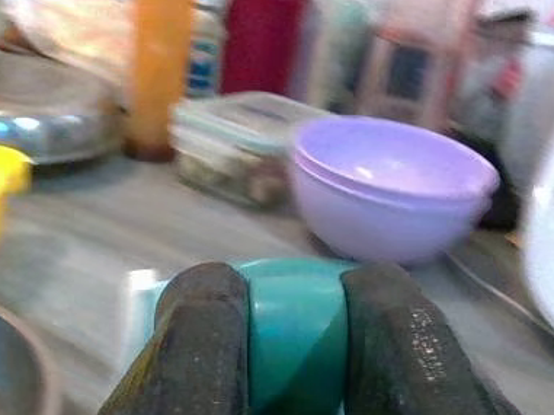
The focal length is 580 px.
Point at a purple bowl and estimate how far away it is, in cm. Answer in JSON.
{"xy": [368, 155], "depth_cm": 47.4}
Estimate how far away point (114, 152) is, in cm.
54.9
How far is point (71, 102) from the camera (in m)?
0.47
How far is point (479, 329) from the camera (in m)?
0.38
